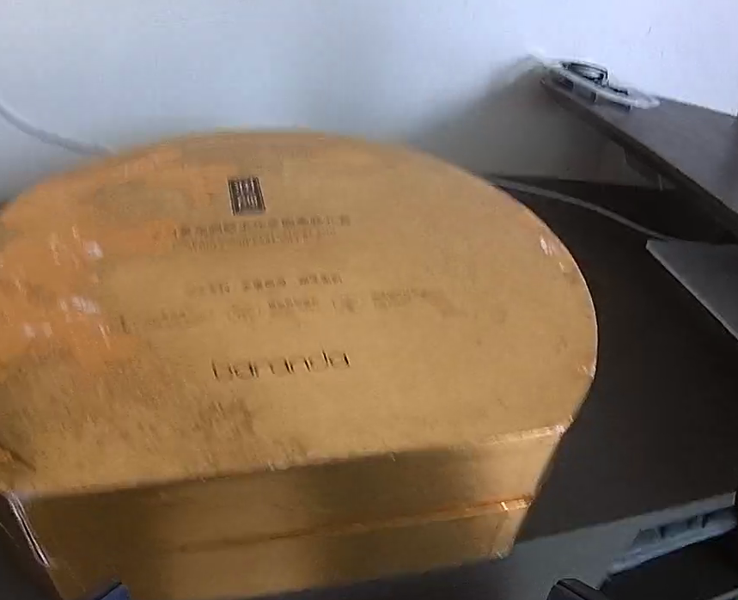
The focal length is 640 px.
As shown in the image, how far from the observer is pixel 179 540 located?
0.242m

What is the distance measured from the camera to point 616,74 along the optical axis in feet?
2.313

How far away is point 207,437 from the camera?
0.243 m

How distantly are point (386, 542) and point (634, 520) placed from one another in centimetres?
16.8

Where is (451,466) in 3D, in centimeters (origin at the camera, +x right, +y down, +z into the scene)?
(3.5, 6.9, 26.1)

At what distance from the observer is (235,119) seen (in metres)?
0.638

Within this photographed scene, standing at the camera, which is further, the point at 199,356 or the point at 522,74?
the point at 522,74

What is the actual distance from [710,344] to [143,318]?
46.3 cm

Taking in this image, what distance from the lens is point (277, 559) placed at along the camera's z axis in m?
0.265

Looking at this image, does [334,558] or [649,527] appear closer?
[334,558]

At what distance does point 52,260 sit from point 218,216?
10.2 centimetres

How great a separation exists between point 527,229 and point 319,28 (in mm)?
339

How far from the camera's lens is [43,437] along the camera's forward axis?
23.3 cm

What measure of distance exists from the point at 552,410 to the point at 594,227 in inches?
17.31

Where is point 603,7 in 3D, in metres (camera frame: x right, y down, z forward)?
(0.267, -0.351, 0.653)

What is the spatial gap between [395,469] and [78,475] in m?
0.128

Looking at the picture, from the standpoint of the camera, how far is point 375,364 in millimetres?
287

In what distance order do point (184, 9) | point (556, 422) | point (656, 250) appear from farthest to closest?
point (656, 250) > point (184, 9) > point (556, 422)

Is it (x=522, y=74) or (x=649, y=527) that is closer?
(x=649, y=527)

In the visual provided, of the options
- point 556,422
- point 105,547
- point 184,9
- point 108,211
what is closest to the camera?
point 105,547

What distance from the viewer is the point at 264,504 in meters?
0.245

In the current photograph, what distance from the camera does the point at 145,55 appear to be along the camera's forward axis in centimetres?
57.1

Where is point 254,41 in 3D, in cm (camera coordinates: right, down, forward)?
(-10.9, -26.2, 59.6)
